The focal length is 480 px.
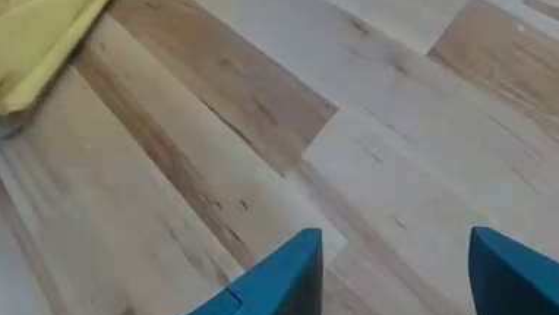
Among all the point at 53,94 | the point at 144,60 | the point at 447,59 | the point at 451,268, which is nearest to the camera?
the point at 451,268

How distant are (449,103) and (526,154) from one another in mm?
41

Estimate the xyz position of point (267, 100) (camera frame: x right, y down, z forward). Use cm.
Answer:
(-0.5, -3.0, 25.9)

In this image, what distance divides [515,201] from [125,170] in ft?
0.72

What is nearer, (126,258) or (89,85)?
(126,258)

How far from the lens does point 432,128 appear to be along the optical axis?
8.00 inches

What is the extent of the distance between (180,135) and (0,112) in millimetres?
133

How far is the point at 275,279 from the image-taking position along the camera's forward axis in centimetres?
7.8

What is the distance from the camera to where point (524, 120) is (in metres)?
0.18

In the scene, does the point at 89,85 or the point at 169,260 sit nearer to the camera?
the point at 169,260

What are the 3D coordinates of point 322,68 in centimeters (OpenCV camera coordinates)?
(2.3, -4.6, 24.7)

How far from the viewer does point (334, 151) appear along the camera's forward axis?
225 millimetres

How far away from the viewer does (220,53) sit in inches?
11.43

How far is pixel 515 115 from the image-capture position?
0.19m

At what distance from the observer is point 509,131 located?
0.605 feet

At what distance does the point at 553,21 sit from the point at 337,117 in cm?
10.7

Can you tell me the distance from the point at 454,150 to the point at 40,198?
26.2 cm

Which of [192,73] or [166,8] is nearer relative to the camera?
[192,73]

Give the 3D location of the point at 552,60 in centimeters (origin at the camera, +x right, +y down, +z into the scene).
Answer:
(11.5, -4.1, 18.5)

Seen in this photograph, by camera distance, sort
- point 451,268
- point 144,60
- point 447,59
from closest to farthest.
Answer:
point 451,268 < point 447,59 < point 144,60

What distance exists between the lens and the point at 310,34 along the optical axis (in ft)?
0.85

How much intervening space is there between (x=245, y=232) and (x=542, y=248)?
13.5 cm

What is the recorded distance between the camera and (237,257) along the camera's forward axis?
23.3cm
